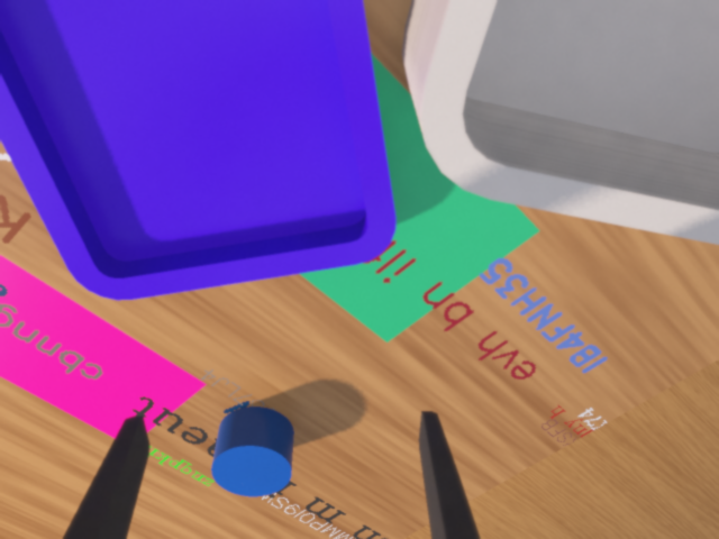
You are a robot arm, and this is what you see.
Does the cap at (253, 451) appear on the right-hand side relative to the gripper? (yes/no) No.
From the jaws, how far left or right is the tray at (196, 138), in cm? 2.2 cm to the left.
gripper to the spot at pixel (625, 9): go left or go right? Right.
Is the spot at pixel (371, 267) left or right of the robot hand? Right.
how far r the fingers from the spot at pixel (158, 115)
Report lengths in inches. Roughly 3.1 in.
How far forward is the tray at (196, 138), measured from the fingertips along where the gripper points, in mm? Roughly 57 mm.
